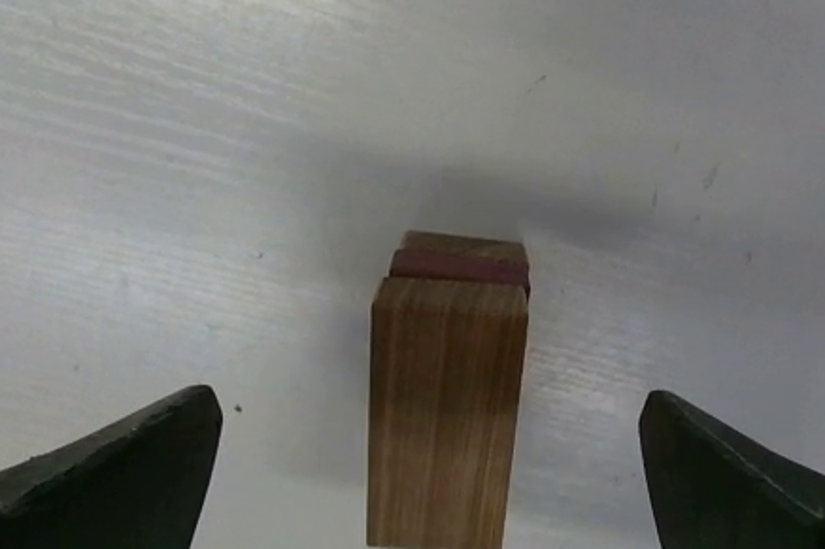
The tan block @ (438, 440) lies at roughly 15 cm from the camera.
